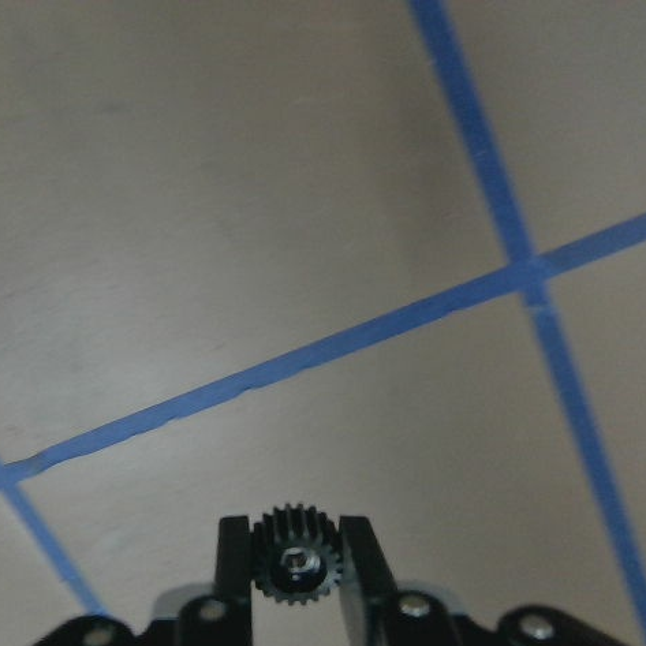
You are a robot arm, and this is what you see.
The breadth of the small black toothed bearing gear near (297,545) is about 20 mm.
